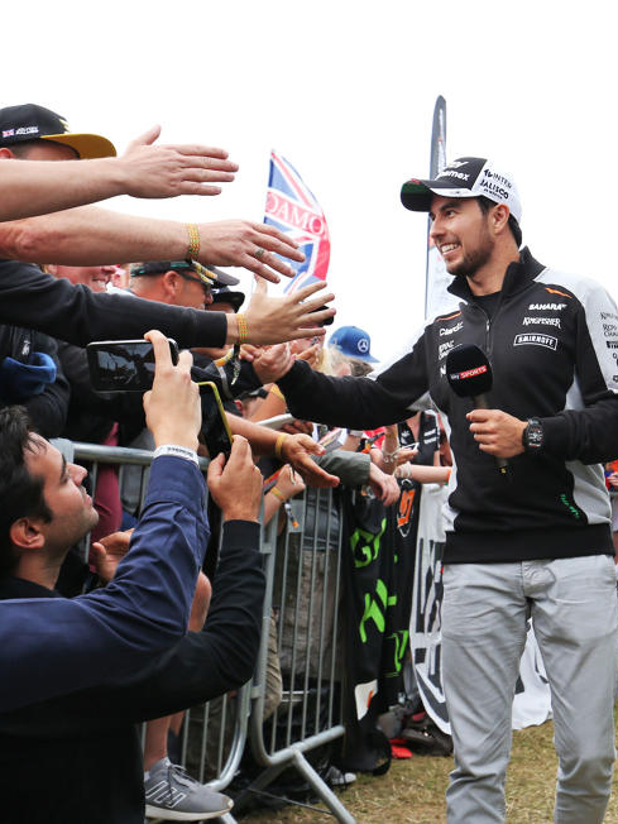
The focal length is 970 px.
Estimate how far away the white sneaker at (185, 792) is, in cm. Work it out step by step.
Edge pixels: (145, 772), (217, 817)
Physical size across the view ≈ 27.6 cm
Apparent size = √((217 − 145)² + (817 − 772)²) = 85 px
Distance from the camera = focal length × physical size / apparent size = 970 × 27.6 / 85 = 315.0 cm
